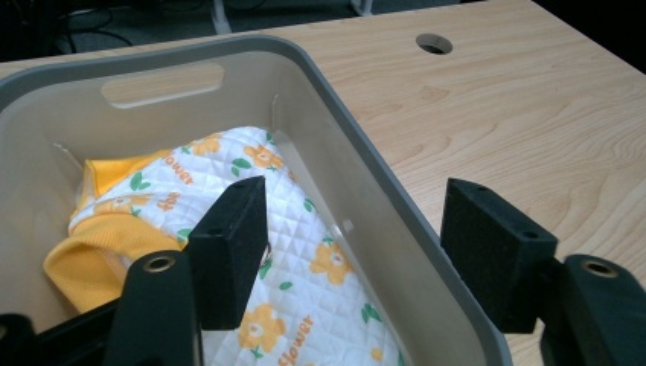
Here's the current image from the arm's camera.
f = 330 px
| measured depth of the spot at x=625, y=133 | 362 millimeters |
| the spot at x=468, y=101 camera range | 366 millimeters |
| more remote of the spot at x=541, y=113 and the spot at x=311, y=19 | the spot at x=311, y=19 |
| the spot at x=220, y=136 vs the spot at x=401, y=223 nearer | the spot at x=401, y=223 |
